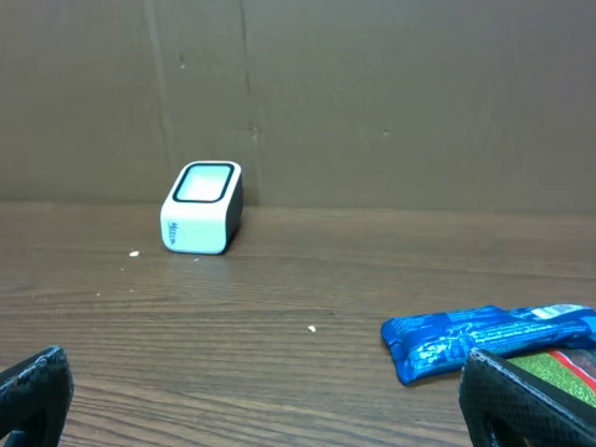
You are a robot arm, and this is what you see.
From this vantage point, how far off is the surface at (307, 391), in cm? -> About 31.7 cm.
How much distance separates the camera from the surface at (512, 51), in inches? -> About 20.3 in.
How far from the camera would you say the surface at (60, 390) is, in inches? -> I'd say 3.4 in.
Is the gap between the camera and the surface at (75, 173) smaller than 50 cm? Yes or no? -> no
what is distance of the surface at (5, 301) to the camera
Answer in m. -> 0.434 m from the camera.
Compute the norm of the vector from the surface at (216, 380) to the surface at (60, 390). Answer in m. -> Straight line: 0.259 m.
